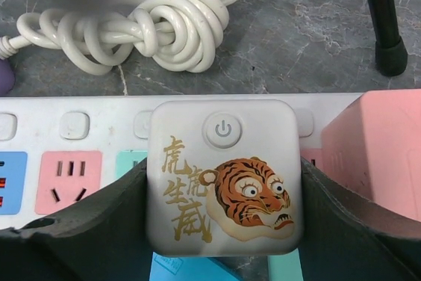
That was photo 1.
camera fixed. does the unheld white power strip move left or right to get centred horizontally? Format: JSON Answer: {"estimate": "right"}
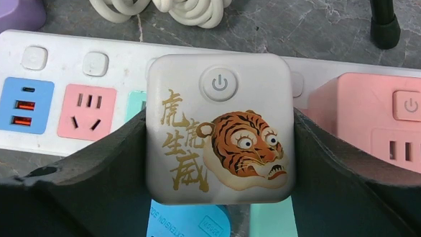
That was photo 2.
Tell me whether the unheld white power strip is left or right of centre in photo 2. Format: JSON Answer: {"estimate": "left"}
